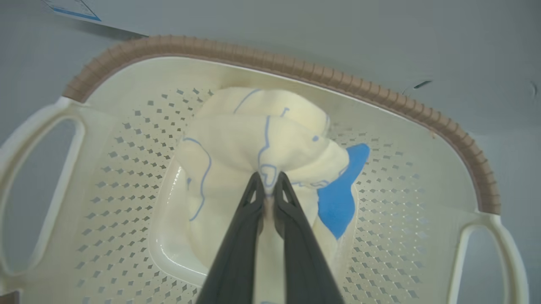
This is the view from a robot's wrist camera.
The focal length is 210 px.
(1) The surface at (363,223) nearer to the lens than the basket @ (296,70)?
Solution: no
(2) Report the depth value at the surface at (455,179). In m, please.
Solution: 0.134 metres
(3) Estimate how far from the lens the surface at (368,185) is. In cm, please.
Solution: 20.4 centimetres
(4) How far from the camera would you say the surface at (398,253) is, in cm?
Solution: 16.6 centimetres
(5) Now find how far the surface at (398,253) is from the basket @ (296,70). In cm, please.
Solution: 16.6 centimetres
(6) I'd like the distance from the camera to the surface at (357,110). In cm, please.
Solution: 15.1 centimetres
